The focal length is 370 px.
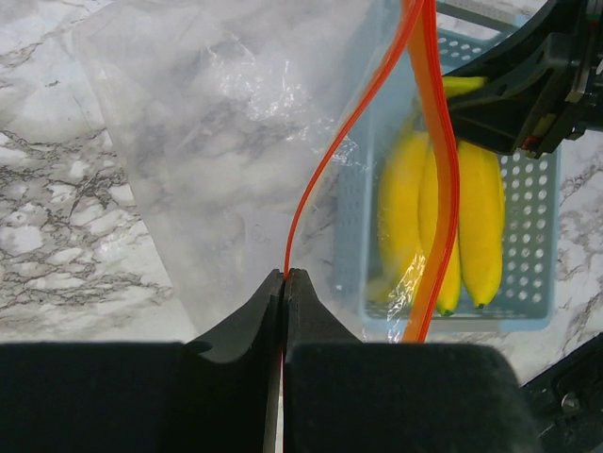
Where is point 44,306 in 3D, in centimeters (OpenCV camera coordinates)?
(-21.2, 6.1, 29.7)

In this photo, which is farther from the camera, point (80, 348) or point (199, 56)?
point (199, 56)

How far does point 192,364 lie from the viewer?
0.035 meters

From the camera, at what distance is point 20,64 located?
0.295 metres

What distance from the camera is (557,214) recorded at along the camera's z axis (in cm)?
34.2

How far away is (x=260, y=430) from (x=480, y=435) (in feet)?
0.159

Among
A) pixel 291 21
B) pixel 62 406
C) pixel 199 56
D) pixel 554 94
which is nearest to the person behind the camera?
pixel 62 406

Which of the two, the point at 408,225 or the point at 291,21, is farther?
the point at 291,21

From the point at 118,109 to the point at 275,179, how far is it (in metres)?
0.150

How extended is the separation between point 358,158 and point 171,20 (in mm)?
211

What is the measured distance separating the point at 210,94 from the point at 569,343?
1.726ft

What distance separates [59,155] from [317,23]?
0.272 metres

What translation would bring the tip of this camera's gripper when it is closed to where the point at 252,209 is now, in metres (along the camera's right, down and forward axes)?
(-0.042, -0.040, 0.201)

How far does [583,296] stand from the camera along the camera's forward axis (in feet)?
1.585

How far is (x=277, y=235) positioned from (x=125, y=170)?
14.6cm

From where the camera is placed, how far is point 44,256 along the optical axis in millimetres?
297

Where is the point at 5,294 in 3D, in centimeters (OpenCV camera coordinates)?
(-23.7, 5.0, 28.9)

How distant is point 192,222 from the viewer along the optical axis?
334 millimetres

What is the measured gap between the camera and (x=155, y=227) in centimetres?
32.4

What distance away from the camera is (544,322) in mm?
341

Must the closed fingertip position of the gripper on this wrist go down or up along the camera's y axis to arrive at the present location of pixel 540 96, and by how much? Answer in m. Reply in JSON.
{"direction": "up", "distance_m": 0.103}

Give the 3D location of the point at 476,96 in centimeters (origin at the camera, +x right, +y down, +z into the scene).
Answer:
(12.5, -9.8, 26.7)

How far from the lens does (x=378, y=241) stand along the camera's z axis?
0.331 m

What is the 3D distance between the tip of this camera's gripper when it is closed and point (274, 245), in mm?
209

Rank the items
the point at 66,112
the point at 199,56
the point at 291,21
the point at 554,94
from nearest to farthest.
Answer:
the point at 554,94, the point at 66,112, the point at 199,56, the point at 291,21

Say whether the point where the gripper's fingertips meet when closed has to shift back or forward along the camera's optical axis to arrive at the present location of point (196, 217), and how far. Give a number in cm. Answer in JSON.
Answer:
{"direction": "forward", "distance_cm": 18.6}

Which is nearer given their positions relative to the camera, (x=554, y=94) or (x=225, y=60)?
(x=554, y=94)
